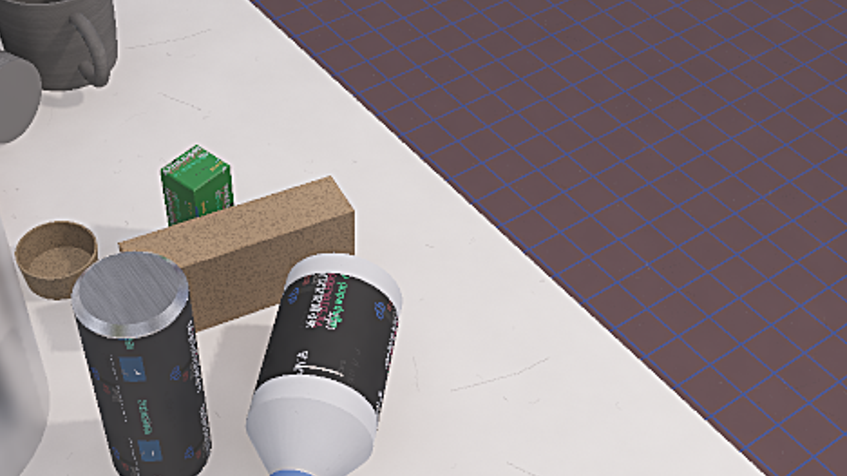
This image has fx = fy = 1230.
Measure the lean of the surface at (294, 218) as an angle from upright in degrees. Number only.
89

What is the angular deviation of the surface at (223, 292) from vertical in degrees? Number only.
0

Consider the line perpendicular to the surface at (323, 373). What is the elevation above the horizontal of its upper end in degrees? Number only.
82

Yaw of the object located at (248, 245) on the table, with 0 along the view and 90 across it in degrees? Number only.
60

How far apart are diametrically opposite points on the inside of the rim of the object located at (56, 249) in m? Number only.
0.045

